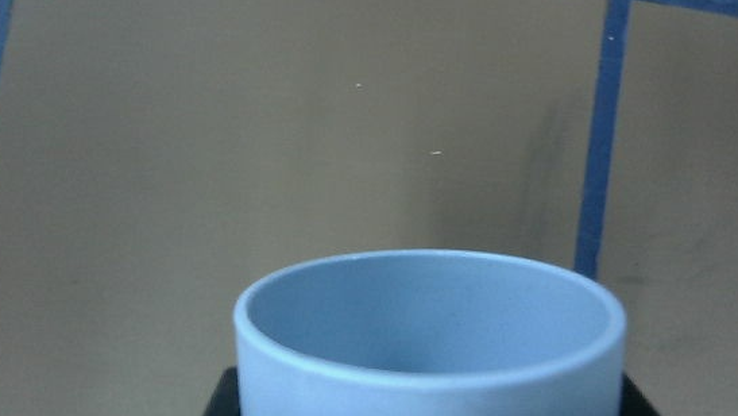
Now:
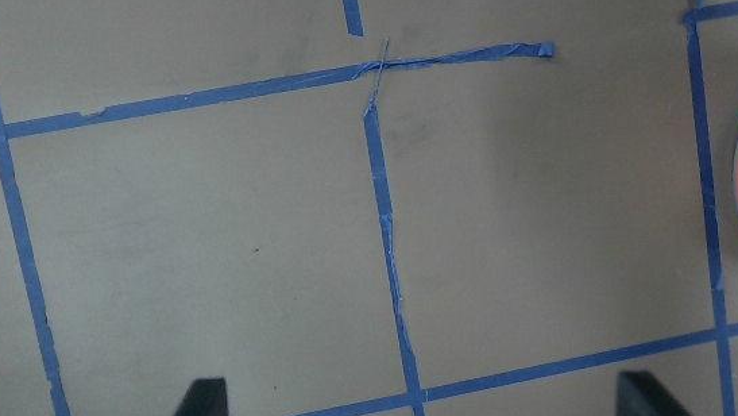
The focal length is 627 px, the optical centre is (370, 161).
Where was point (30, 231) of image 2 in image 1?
out of view
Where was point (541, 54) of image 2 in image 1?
out of view
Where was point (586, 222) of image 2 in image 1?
out of view
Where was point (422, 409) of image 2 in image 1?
out of view
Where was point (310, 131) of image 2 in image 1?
out of view
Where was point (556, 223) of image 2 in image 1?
out of view
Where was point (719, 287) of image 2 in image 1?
out of view
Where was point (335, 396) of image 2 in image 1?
out of view
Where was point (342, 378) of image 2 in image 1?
out of view
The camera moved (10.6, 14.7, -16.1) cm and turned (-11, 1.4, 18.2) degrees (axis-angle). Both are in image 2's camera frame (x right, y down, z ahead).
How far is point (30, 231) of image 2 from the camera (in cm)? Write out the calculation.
Same point in image 1: out of view, so can't triangulate
Depth by eye ≈ 42.0 cm
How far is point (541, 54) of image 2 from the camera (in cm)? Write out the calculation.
Same point in image 1: out of view, so can't triangulate
Depth by eye ≈ 43.5 cm
